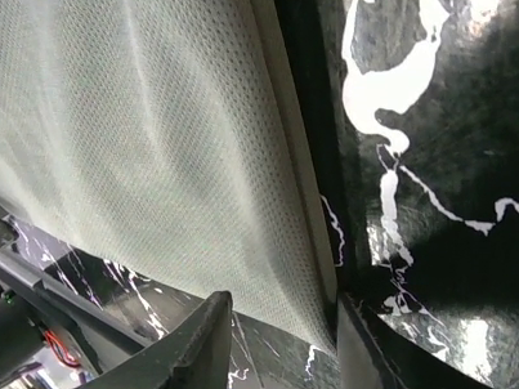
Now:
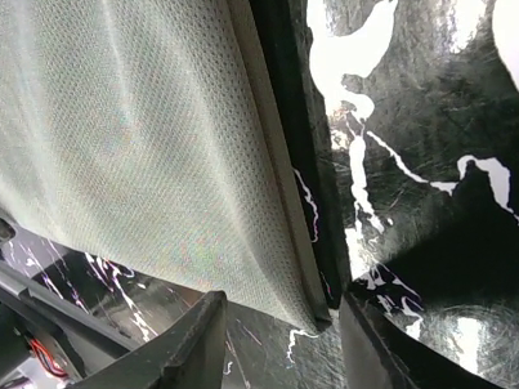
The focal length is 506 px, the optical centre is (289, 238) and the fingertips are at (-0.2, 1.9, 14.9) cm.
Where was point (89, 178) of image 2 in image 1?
[110, 192]
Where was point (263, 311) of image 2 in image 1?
[284, 329]
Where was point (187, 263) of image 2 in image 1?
[207, 277]
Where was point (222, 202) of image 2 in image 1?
[245, 224]
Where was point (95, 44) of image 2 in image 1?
[120, 65]
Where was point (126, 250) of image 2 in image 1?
[145, 261]
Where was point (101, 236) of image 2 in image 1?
[120, 246]
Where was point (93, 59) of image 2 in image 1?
[116, 79]
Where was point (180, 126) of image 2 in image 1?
[206, 151]
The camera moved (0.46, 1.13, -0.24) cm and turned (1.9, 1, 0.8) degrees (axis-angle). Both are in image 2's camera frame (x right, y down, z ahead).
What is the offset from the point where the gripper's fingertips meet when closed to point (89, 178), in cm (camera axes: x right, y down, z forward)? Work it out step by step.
In image 1: (110, 192)
Lens distortion: small
Without the rotation = (110, 192) rotated by (-1.9, -1, -0.8) degrees = (100, 211)
Shift in y = 211 − 178 = 33 px
Pixels from centre = 211 − 238 = -27 px
Depth = (focal length × move down − pixels from centre × move ahead) / shift = (506 × 1.13 − (-27) × (-0.24)) / 33 = (571.78 − 6.48) / 33 = 565.3 / 33 = 17.1 cm
Right of the camera = (x − centre x) × depth / focal length = (89 − 289) × 17.1 / 506 = -6.8 cm
Down from the camera = (y − centre y) × depth / focal length = (178 − 238) × 17.1 / 506 = -2.0 cm
Offset = (right, down, depth) − fingertips = (-6.8, -2.0, 17.1) − (-0.2, 1.9, 14.9) = (-6.6, -3.9, 2.2) cm
If I closed now, would that point be between the fingertips? no
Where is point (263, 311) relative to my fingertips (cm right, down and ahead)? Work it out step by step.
In image 1: (284, 329)
Lens distortion: small
Without the rotation = (284, 329) rotated by (-1.9, -1, -0.8) degrees = (277, 347)
Shift in y = 347 − 311 = 36 px
Pixels from centre = 347 − 238 = 109 px
Depth = (focal length × move down − pixels from centre × move ahead) / shift = (506 × 1.13 − 109 × (-0.24)) / 36 = (571.78 − (-26.16)) / 36 = 597.94 / 36 = 16.6 cm
Right of the camera = (x − centre x) × depth / focal length = (263 − 289) × 16.6 / 506 = -0.9 cm
Down from the camera = (y − centre y) × depth / focal length = (311 − 238) × 16.6 / 506 = 2.4 cm
Offset = (right, down, depth) − fingertips = (-0.9, 2.4, 16.6) − (-0.2, 1.9, 14.9) = (-0.7, 0.5, 1.7) cm
If I closed now, would that point be between the fingertips? maybe
